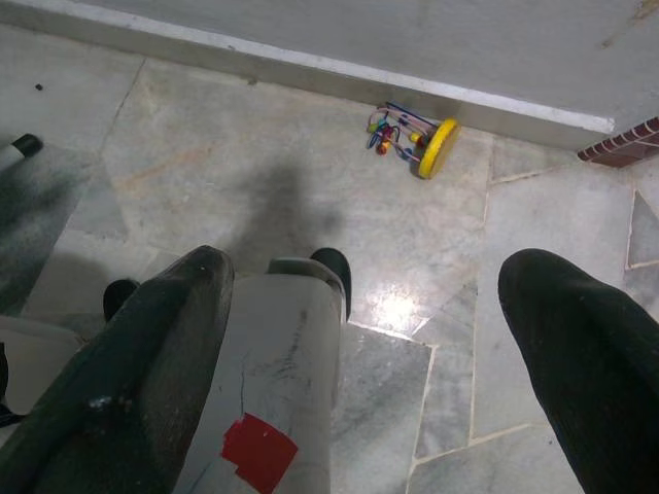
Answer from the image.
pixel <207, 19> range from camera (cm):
52
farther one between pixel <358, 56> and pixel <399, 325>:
pixel <399, 325>
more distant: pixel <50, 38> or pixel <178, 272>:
pixel <50, 38>
